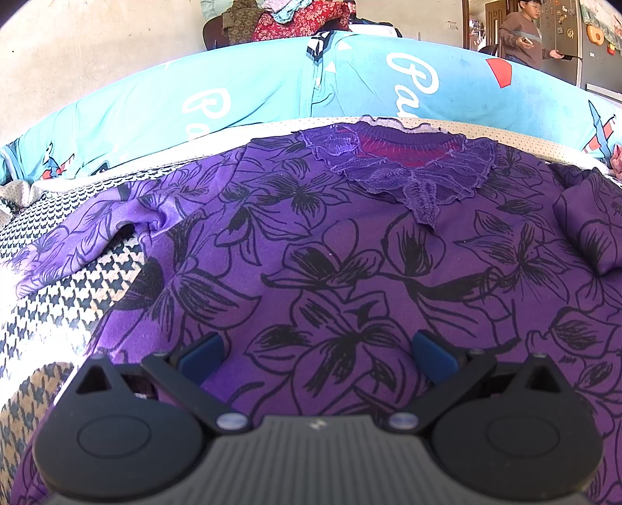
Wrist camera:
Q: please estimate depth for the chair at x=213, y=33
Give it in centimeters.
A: around 100.9 centimeters
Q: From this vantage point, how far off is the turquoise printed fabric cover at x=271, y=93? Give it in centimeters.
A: around 37.6 centimeters
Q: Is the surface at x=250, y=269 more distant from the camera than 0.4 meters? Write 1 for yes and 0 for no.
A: 0
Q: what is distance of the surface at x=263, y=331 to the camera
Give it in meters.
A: around 0.154 meters
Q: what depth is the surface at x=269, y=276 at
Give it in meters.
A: around 0.189 meters
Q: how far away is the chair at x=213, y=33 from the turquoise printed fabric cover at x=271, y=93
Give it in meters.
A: around 1.178 meters
